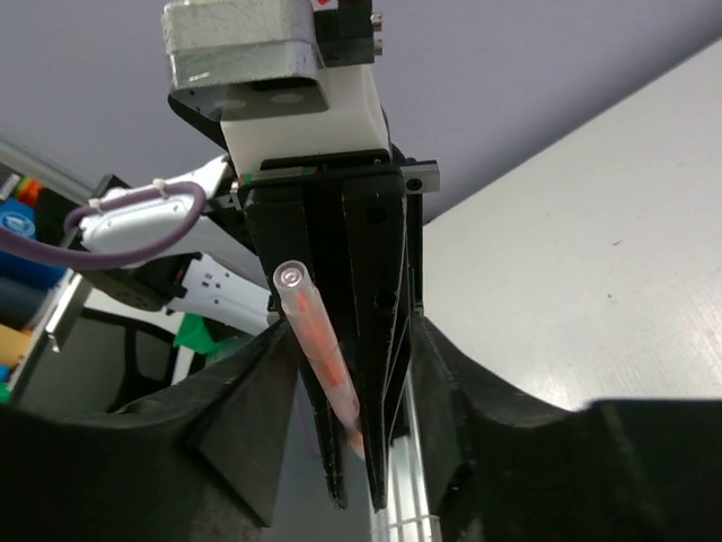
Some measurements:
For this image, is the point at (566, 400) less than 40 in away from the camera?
yep
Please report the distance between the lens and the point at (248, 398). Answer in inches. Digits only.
3.6
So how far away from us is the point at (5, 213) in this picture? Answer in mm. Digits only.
2240
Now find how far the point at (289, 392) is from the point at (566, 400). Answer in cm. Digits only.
44.4
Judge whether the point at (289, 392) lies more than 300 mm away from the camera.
nope
